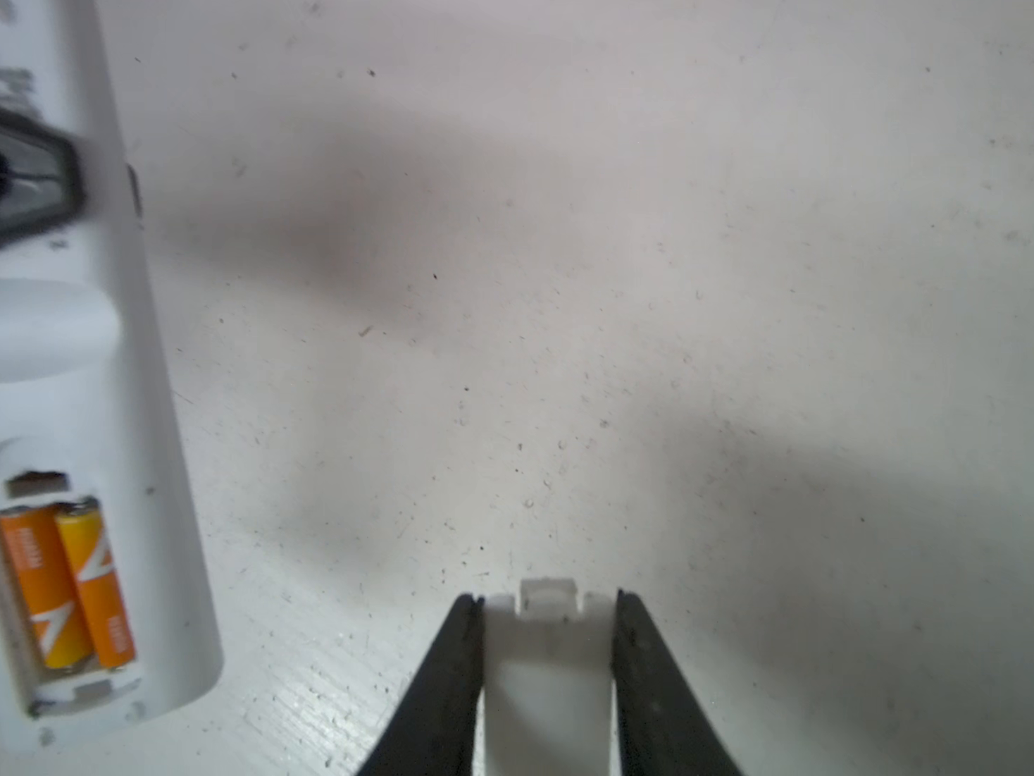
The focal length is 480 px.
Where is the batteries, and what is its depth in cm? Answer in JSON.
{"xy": [68, 583], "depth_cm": 12.1}
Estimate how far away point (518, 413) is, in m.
0.23
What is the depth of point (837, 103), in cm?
27.6
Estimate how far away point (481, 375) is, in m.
0.24
